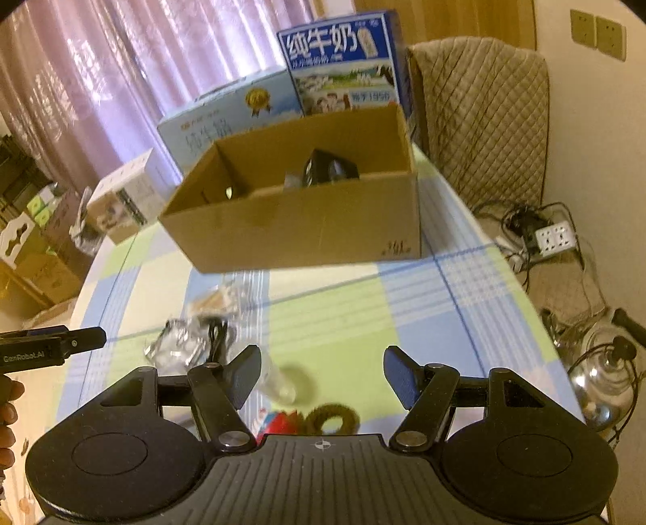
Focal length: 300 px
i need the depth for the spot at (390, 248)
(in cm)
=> 36.6
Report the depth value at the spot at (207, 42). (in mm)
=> 1018
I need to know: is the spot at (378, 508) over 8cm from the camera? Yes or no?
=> no
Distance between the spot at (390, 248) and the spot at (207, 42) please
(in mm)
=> 1407
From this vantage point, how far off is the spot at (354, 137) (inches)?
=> 18.0
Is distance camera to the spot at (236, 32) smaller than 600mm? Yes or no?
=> no
